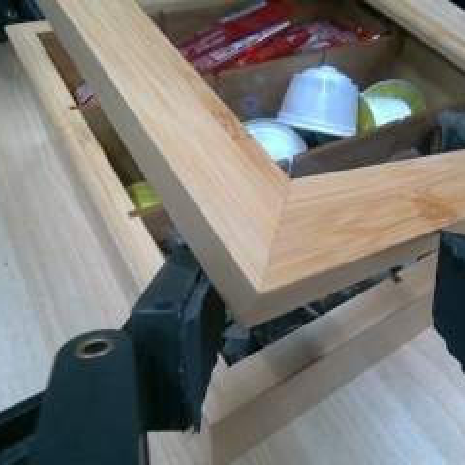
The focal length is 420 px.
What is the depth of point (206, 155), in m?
0.093
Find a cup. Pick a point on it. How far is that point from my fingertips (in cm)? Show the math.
Where the fingertips would meet: at (327, 257), depth ≈ 11.2 cm
Cup: at (318, 109), depth ≈ 22.4 cm
Ahead = object depth - fingertip depth = 22.4 - 11.2 = 11.2 cm
Right of the fingertips ≈ 0.4 cm
Down from the fingertips ≈ -7.2 cm
Straight-line distance = sqrt(ahead^2 + right^2 + down^2) = sqrt(11.2^2 + 0.4^2 + (-7.2)^2) = 13.3 cm
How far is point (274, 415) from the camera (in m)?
0.153
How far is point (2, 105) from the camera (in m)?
0.284
